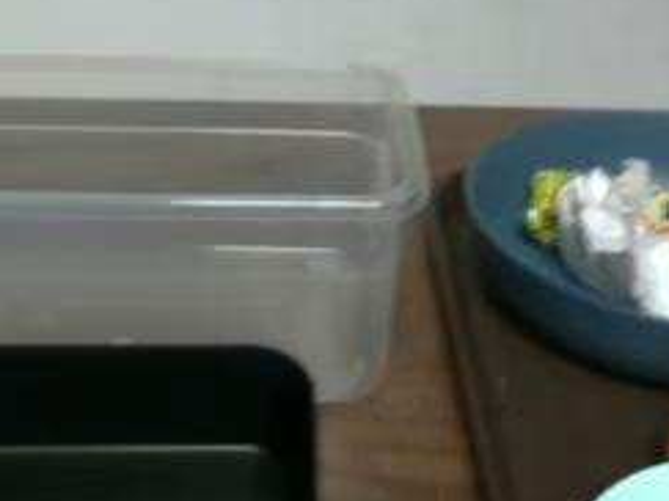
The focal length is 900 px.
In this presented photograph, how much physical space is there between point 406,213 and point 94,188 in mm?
188

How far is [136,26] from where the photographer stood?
592 mm

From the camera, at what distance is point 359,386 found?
36.2 cm

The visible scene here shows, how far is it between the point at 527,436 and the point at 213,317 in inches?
5.05

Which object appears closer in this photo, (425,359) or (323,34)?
(425,359)

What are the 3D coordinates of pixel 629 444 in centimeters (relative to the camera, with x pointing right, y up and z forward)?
(11.3, -7.4, 34.2)

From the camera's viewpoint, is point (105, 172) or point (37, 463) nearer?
point (37, 463)

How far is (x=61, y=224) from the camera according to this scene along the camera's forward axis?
30.6 cm

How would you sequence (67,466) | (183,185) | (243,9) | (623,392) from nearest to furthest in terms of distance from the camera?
(67,466)
(623,392)
(183,185)
(243,9)

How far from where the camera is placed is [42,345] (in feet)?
1.06

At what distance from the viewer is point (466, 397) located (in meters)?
0.37

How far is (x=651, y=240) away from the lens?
38.2 cm

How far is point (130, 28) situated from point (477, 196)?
0.961 feet

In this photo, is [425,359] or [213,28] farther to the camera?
[213,28]

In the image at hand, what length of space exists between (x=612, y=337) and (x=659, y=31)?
0.32 meters

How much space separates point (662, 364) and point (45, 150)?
29.4cm

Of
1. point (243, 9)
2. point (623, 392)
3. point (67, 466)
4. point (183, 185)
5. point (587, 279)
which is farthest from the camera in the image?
point (243, 9)

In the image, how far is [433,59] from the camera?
60.6 cm

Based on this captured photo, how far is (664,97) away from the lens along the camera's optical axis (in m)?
0.62

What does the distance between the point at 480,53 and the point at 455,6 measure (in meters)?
0.04

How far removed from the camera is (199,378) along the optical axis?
327 mm

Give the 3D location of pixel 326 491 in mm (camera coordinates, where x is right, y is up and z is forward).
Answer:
(-3, -86, 324)

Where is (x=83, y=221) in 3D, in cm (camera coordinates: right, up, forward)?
(-8.5, 1.0, 30.7)
